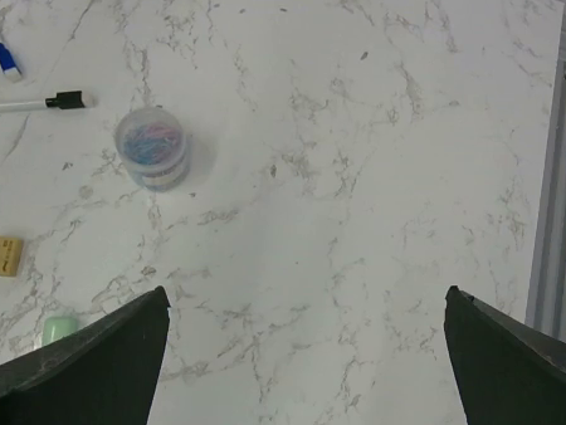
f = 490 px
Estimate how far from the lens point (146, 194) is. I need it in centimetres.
46.9

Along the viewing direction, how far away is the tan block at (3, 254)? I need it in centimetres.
42.5

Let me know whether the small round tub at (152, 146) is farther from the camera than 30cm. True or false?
True.

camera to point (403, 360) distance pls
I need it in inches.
17.2

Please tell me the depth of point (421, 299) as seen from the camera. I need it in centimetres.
45.7

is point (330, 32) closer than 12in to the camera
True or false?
False.

